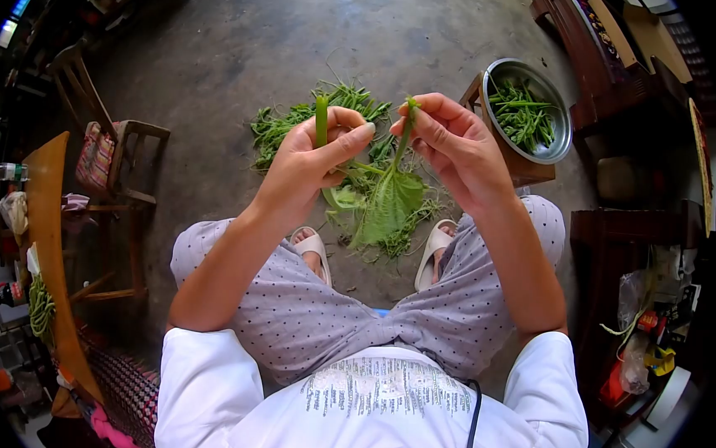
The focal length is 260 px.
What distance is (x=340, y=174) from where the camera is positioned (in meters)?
0.240

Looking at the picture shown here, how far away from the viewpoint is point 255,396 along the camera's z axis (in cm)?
22.4

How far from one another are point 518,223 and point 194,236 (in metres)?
0.396

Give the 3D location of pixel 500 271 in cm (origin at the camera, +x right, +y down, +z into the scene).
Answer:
(16.2, 5.3, 25.5)

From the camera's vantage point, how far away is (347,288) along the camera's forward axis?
817mm

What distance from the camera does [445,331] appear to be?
1.294ft

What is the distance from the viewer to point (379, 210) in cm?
20.1

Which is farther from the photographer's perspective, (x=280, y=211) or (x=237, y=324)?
(x=237, y=324)

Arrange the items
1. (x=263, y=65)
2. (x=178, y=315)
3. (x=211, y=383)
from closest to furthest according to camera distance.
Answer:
(x=211, y=383)
(x=178, y=315)
(x=263, y=65)

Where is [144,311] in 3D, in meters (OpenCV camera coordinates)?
(-0.988, 0.417, 0.831)

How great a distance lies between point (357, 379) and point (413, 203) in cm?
21.2

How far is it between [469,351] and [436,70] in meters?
0.891

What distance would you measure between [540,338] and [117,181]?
1175 mm

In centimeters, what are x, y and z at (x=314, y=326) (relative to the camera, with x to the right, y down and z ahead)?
(-7.3, 17.5, 41.1)

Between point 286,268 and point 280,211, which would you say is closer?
point 280,211

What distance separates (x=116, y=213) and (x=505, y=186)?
146.8 cm

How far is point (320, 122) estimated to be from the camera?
0.196 metres

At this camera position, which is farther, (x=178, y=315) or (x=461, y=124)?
(x=178, y=315)

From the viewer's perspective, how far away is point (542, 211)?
0.290m

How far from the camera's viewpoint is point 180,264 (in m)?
0.294

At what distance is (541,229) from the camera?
28.2cm

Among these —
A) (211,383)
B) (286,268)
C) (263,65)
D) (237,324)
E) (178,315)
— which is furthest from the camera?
(263,65)

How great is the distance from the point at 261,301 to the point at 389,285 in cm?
53.0
